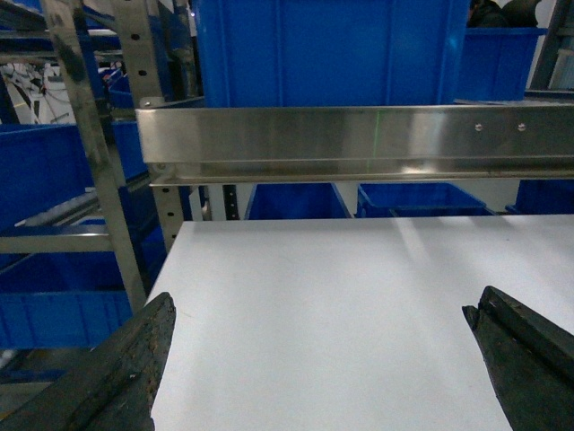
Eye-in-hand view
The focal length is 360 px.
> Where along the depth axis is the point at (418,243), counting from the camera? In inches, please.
20.4 inches
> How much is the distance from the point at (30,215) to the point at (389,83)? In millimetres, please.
738 millimetres
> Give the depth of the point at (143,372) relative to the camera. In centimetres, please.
8.2 centimetres
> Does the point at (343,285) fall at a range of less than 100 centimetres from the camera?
yes
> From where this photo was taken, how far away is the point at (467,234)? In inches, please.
21.2 inches
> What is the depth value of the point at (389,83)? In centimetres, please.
45.5 centimetres
